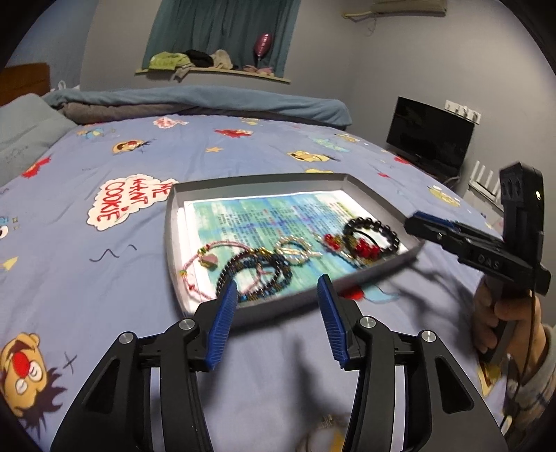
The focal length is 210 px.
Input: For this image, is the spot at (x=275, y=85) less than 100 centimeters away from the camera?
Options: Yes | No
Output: No
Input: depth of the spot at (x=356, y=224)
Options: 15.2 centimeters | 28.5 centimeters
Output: 28.5 centimeters
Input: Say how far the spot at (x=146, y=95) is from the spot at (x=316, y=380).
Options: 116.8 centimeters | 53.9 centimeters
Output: 116.8 centimeters
